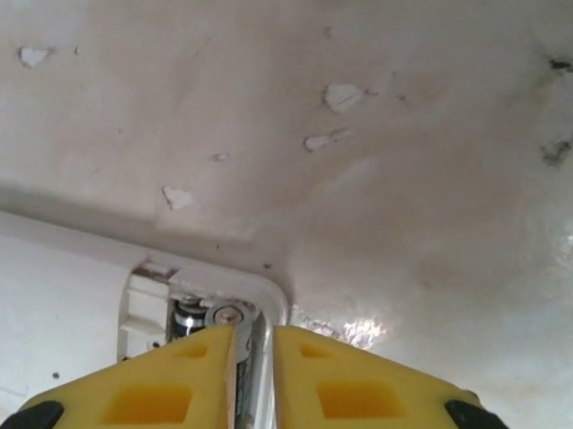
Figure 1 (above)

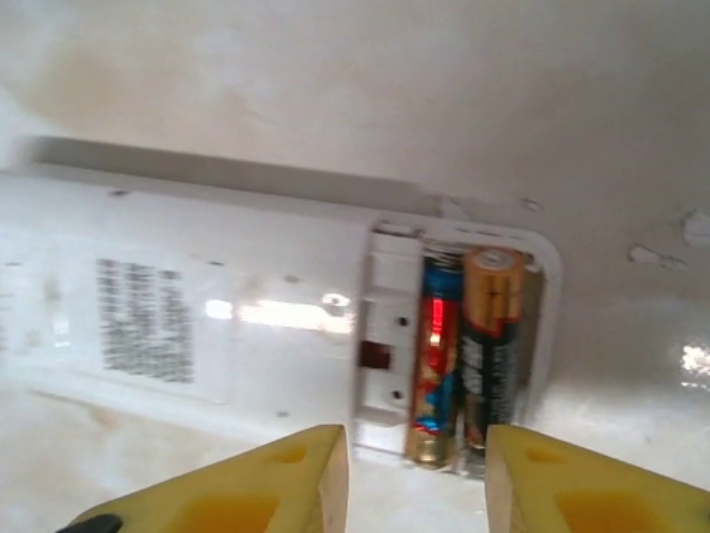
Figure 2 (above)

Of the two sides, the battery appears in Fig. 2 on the right.
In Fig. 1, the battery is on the left.
